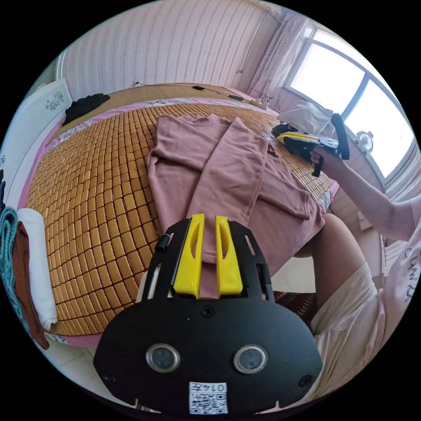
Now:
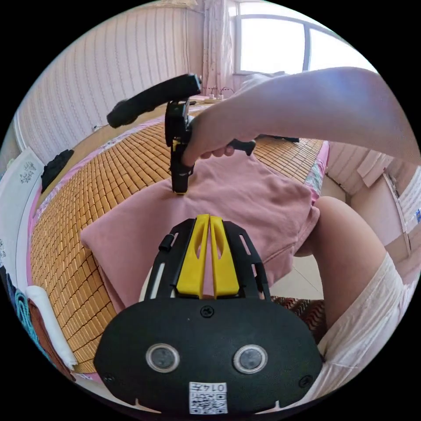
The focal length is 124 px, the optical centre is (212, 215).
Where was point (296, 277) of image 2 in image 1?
[280, 281]
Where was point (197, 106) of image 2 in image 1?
[243, 103]
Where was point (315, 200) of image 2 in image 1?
[322, 214]
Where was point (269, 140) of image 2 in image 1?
[300, 159]
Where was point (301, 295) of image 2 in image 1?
hidden
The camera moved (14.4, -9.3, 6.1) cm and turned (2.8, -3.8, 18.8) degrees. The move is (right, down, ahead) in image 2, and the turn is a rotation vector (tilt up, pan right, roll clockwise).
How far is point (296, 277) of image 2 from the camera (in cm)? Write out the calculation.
In image 1: (280, 281)
Lens distortion: too large to triangulate
Estimated depth ≈ 69.0 cm
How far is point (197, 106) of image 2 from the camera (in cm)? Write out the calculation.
In image 1: (243, 103)
Lens distortion: too large to triangulate
Estimated depth ≈ 87.4 cm
